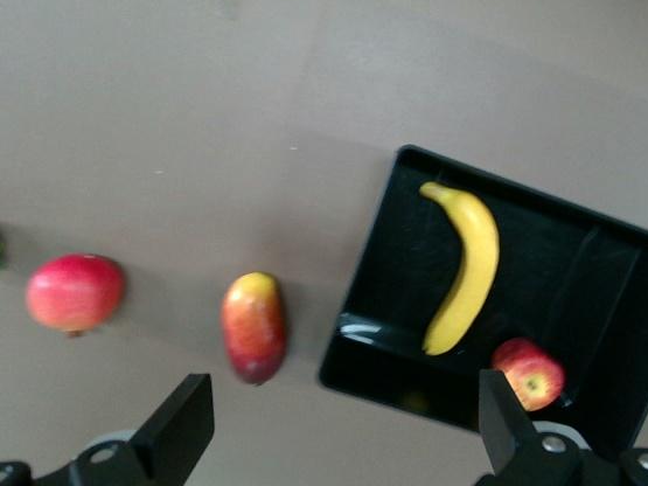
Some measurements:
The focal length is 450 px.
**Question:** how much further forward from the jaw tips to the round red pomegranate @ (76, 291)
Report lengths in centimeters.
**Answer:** around 27.0 centimeters

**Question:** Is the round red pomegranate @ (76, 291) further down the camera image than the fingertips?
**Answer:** no

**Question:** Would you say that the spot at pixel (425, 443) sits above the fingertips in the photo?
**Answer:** no

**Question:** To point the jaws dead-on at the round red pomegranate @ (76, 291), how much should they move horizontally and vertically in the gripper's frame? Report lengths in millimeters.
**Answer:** 283 millimeters to the left and 40 millimeters down

